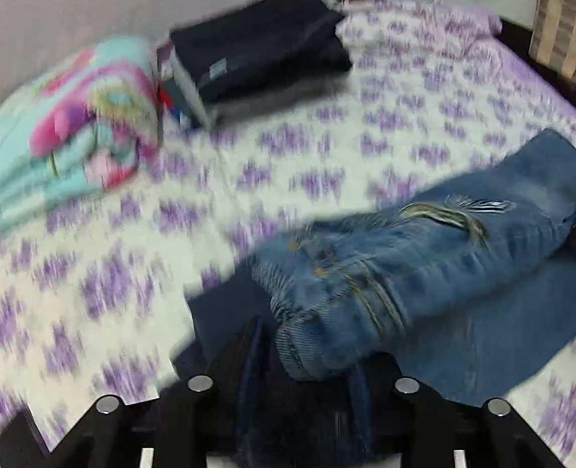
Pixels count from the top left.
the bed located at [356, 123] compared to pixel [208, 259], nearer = Pixel [208, 259]
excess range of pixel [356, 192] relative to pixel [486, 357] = 15.1 centimetres
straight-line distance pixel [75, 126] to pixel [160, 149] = 12.4 centimetres
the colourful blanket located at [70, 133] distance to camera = 28.9 centimetres
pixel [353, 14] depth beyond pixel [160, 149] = 22.6 centimetres
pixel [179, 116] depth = 44.5 centimetres
